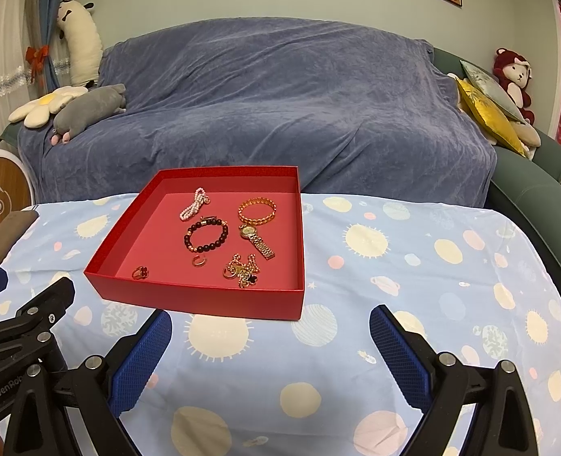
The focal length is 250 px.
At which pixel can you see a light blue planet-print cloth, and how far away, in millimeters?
(430, 265), 295 millimeters

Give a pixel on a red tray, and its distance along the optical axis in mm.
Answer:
(195,297), 217 mm

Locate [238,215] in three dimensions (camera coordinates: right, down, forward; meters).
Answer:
(-0.061, -0.019, 0.362)

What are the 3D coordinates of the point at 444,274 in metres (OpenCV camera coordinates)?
(0.224, 0.060, 0.281)

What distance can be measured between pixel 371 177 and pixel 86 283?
82.8 centimetres

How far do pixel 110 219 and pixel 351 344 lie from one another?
16.10 inches

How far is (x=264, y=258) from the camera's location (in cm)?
30.0

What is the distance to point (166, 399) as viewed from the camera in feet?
0.536

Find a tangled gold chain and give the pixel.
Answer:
[244, 273]

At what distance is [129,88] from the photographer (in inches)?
42.68

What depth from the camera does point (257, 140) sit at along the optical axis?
2.520ft

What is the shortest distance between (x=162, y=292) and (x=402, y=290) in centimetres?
26.3

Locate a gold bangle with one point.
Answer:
[257,211]

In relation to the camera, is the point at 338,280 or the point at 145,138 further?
the point at 145,138

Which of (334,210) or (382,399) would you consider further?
(334,210)

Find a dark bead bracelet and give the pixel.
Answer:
(206,236)

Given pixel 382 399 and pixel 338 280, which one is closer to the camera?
pixel 382 399

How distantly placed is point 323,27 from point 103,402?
5.041ft

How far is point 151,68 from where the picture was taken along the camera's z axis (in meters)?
1.072

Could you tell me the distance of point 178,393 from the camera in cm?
16.9

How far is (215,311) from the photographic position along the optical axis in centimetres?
22.9

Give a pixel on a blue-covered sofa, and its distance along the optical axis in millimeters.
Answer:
[260, 107], 880 millimeters

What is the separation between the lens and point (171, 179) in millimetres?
401
